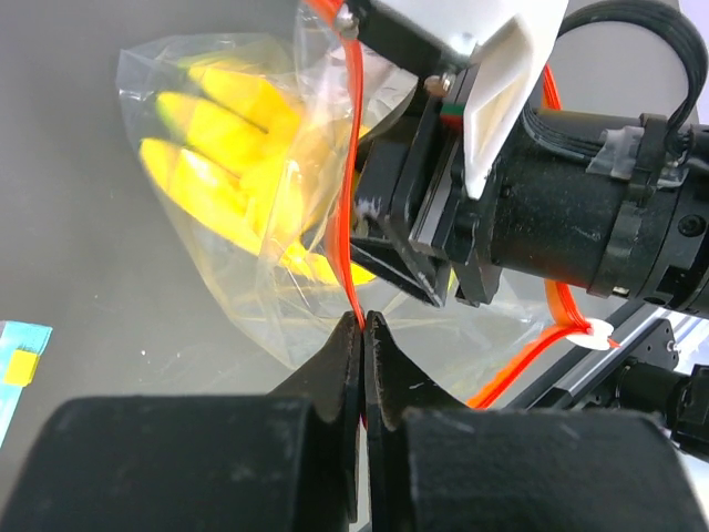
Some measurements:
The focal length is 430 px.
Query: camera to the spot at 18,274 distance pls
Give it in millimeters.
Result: 244
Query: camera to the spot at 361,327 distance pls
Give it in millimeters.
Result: 128
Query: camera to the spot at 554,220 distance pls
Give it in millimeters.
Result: 130
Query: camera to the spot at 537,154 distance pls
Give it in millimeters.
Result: 132
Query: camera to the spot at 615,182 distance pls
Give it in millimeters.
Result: 124
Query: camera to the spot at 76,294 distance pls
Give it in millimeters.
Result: 257
